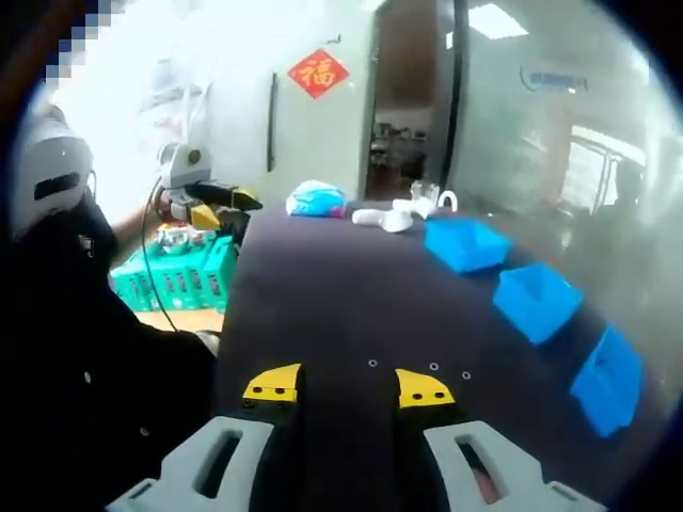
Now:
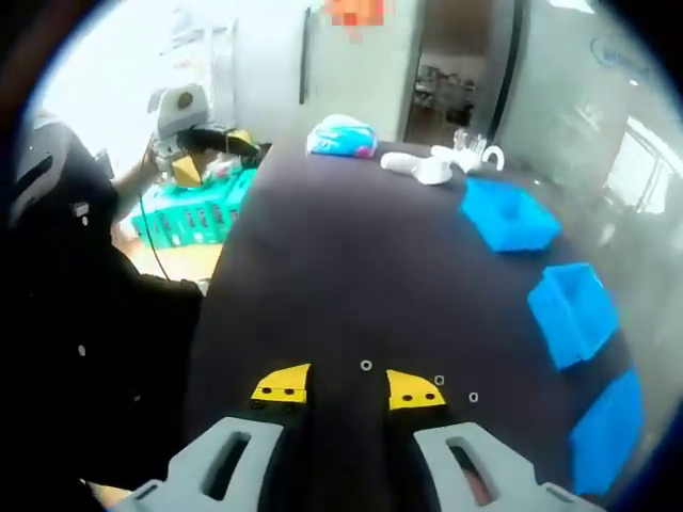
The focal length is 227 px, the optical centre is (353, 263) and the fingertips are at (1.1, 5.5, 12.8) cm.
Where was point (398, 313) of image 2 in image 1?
[387, 324]
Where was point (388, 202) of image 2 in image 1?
[363, 248]
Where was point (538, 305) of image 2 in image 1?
[502, 302]
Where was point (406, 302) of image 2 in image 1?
[391, 317]
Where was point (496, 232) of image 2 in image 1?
[458, 257]
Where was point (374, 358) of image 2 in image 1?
[376, 358]
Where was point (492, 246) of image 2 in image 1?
[456, 269]
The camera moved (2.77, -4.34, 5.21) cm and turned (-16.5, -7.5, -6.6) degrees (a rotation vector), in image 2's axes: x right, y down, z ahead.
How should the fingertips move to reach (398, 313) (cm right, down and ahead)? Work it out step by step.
Match in image 1: (387, 324)
Lens distortion: small
Without the rotation = (387, 324) rotated by (16.5, 7.5, 6.6) degrees = (413, 263)
Parallax in y = 263 - 313 = -50 px
Pixels from centre = 263 - 263 = 0 px
Depth = (focal length × move down - pixels from centre × move ahead) / parallax = (227 × (-4.34) - 0 × 5.21) / (-50) = (-985.18 - 0) / (-50) = -985.18 / (-50) = 19.7 cm
Right of the camera ≈ 4.0 cm
Down from the camera ≈ 4.5 cm
Offset = (right, down, depth) - fingertips = (4.0, 4.5, 19.7) - (1.1, 5.5, 12.8) = (2.9, -1.0, 6.9) cm
Between the fingers? no
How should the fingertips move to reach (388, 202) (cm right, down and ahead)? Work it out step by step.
Match in image 1: (363, 248)
Lens distortion: too large to triangulate
Depth by eye ≈ 32.9 cm
Right of the camera ≈ 5.3 cm
Down from the camera ≈ -9.2 cm
Offset = (right, down, depth) - fingertips = (5.3, -9.2, 32.9) - (1.1, 5.5, 12.8) = (4.2, -14.7, 20.1) cm
Between the fingers? no
